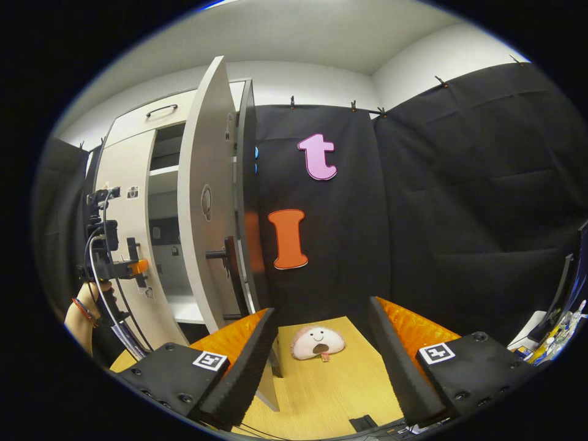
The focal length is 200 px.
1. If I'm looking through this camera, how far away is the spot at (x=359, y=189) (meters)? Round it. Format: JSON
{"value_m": 0.99}
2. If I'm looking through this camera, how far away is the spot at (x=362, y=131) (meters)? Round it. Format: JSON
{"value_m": 1.01}
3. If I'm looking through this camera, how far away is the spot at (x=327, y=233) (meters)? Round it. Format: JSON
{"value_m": 0.96}
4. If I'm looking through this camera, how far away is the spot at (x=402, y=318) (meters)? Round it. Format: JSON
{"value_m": 0.10}
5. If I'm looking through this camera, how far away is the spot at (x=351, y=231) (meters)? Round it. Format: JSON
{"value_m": 0.97}
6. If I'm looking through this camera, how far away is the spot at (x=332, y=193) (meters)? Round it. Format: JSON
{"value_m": 0.97}
